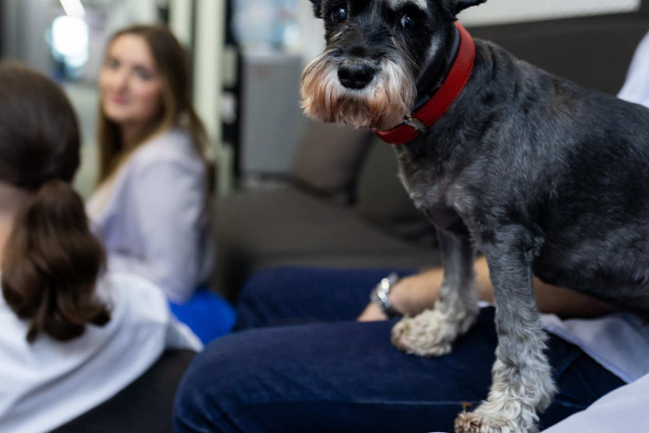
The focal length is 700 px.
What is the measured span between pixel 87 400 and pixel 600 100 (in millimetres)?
1161

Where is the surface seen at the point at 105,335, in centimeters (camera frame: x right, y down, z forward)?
(-47, 26, 150)

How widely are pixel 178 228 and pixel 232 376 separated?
3.55ft

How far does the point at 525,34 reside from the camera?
2622 mm

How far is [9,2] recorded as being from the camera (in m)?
14.5

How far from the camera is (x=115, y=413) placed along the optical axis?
1484 mm

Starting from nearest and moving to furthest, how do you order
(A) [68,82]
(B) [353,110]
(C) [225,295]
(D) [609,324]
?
1. (B) [353,110]
2. (D) [609,324]
3. (C) [225,295]
4. (A) [68,82]

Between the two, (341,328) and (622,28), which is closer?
(341,328)

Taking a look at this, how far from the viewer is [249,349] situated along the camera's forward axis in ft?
4.32

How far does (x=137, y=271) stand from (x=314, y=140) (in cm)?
205

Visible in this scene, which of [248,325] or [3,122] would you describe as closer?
[3,122]

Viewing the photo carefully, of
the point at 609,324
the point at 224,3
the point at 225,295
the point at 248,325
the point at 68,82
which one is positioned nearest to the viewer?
the point at 609,324

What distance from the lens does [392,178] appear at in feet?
10.2

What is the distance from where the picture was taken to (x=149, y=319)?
1610 mm

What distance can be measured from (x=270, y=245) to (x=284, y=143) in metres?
3.14

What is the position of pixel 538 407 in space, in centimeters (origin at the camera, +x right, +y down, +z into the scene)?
(32, 28, 105)

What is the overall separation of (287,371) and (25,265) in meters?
0.54

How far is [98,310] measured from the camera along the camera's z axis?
139cm

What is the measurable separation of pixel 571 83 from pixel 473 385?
53 cm

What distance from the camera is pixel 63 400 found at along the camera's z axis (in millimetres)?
1447

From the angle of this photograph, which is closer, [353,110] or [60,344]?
[353,110]

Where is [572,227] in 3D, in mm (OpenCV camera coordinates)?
(377, 17, 1071)

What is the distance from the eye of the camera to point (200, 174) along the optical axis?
7.80ft
